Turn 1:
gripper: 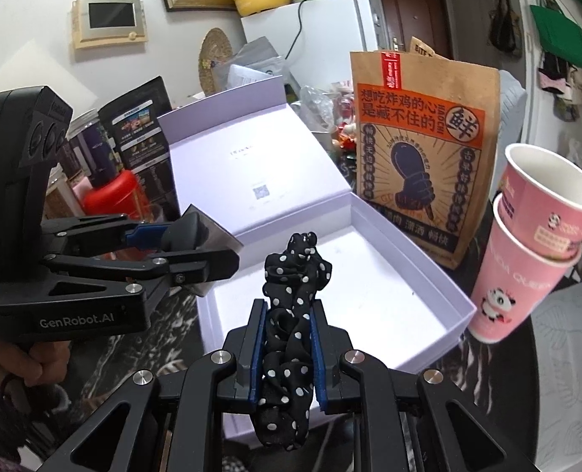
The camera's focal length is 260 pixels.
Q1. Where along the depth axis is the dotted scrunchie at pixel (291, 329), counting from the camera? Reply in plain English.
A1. From the lens, the dotted scrunchie at pixel (291, 329) is about 3.9 in away.

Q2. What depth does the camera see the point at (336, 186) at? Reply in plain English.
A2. In this image, the depth of the point at (336, 186) is roughly 13.2 in.

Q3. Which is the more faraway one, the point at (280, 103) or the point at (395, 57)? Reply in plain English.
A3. Ranking the point at (280, 103) and the point at (395, 57) by depth, the farther comes out as the point at (280, 103).

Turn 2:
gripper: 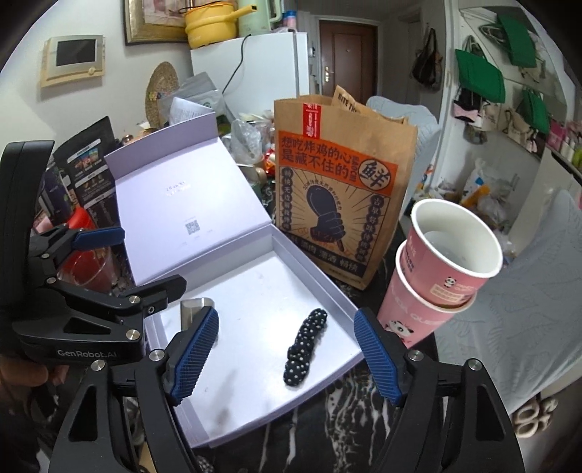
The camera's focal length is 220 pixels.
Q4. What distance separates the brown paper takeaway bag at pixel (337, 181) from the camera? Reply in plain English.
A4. Seen from the camera, the brown paper takeaway bag at pixel (337, 181) lies at a depth of 9.1 in.

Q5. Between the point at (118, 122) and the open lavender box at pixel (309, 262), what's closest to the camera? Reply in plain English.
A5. Of the point at (118, 122) and the open lavender box at pixel (309, 262), the one in front from the camera's view is the open lavender box at pixel (309, 262).

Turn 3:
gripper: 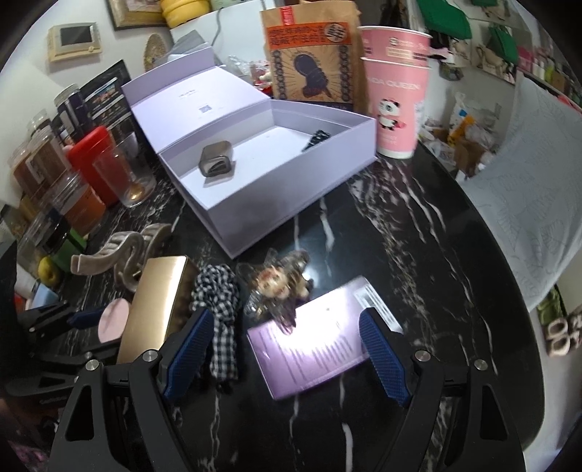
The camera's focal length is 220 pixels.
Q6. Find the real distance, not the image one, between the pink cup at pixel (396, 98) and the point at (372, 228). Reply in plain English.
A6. Measured in 3D, the distance from the pink cup at pixel (396, 98) to the point at (372, 228) is 6.2 in.

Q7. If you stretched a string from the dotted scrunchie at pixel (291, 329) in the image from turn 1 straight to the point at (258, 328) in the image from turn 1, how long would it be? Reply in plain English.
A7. Measured in 3D, the distance from the dotted scrunchie at pixel (291, 329) in the image from turn 1 to the point at (258, 328) in the image from turn 1 is 0.5 in.

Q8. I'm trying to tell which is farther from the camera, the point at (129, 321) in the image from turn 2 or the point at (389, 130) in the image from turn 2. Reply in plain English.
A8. Comparing how far the point at (129, 321) in the image from turn 2 and the point at (389, 130) in the image from turn 2 are from the camera, the farther is the point at (389, 130) in the image from turn 2.

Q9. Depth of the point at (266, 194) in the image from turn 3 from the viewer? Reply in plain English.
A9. The estimated depth of the point at (266, 194) in the image from turn 3 from the camera is 7.3 in.

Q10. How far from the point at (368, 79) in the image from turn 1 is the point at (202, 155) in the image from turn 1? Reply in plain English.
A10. The segment joining the point at (202, 155) in the image from turn 1 and the point at (368, 79) in the image from turn 1 has a length of 10.4 in.

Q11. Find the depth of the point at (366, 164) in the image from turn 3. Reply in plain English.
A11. The distance between the lens and the point at (366, 164) in the image from turn 3 is 10.0 in.

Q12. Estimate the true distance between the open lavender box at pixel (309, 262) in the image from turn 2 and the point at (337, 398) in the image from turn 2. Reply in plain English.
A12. The real-world distance between the open lavender box at pixel (309, 262) in the image from turn 2 and the point at (337, 398) in the image from turn 2 is approximately 6.7 in.

